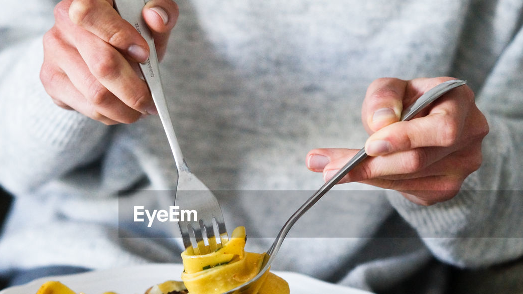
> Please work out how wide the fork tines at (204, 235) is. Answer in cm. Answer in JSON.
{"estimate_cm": 2.6}
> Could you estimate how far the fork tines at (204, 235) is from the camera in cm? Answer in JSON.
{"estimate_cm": 45.2}
